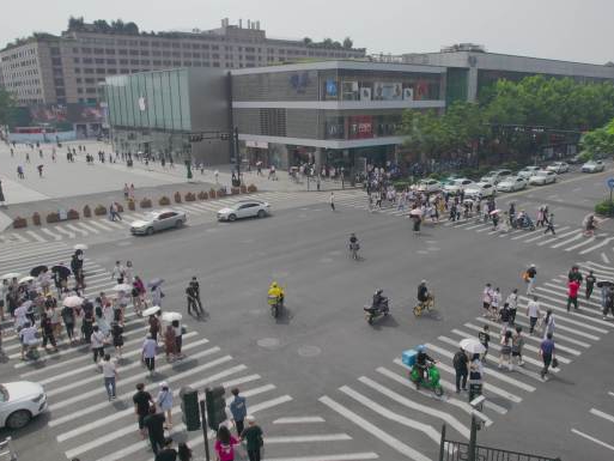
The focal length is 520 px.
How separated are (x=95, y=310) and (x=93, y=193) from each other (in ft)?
112

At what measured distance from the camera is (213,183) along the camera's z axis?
58.5m

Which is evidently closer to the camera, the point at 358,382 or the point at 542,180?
the point at 358,382

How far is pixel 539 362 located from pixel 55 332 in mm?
17423

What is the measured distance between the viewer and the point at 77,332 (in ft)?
68.2

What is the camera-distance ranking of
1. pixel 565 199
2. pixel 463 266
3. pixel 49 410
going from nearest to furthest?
pixel 49 410, pixel 463 266, pixel 565 199

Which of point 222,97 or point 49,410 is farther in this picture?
point 222,97

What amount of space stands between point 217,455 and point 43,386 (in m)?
7.44

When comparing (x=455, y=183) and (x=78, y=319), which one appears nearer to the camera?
(x=78, y=319)

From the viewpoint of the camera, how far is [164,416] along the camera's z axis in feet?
44.2

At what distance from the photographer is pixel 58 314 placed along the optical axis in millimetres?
21397

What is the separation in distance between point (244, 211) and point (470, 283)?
20.4m

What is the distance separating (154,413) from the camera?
13269mm

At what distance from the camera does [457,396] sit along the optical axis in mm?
15335

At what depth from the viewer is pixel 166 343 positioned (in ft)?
58.2

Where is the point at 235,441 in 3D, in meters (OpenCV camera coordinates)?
(-1.74, 5.14, 12.83)

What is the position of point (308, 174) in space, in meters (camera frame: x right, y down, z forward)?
(0.16, -6.07, 56.25)

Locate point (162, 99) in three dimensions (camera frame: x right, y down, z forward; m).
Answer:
(-21.02, -19.01, 77.08)

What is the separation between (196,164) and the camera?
72464 mm

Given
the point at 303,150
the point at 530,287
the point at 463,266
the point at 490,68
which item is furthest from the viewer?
the point at 490,68

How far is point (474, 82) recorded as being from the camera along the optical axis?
7549cm

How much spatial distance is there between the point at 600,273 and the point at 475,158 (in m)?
44.4

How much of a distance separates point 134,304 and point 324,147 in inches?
1639
